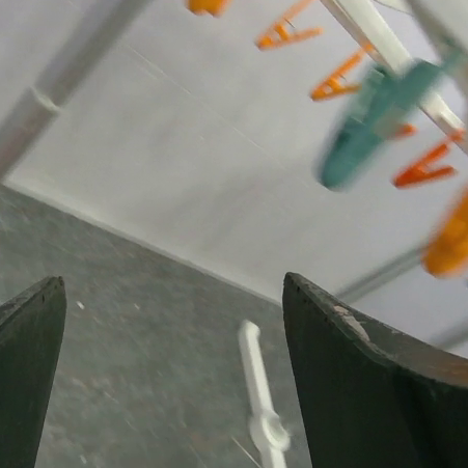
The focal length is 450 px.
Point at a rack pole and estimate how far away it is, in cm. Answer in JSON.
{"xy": [102, 25], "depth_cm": 24.7}
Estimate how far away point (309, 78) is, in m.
0.60
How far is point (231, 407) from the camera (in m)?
0.65
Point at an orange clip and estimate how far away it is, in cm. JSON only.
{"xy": [267, 43], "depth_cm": 54.5}
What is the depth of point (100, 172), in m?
0.64
